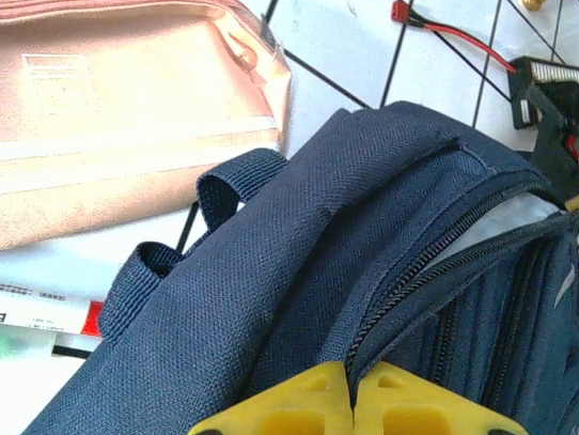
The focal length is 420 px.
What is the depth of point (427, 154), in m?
0.12
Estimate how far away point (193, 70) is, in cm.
21.0
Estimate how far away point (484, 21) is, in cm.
39.2
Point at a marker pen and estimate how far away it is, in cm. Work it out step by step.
Pixel: (27, 307)
Endpoints: (47, 329), (52, 293)
Size in pixels = sqrt((52 - 47)^2 + (329 - 293)^2) = 36 px
Real size ≈ 1.6 cm
Distance = focal length * real size / size in pixels = 420 * 1.6 / 36 = 18.7 cm
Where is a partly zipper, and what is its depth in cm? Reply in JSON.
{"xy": [407, 283], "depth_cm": 9.9}
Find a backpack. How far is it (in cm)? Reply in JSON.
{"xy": [459, 224], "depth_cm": 11.3}
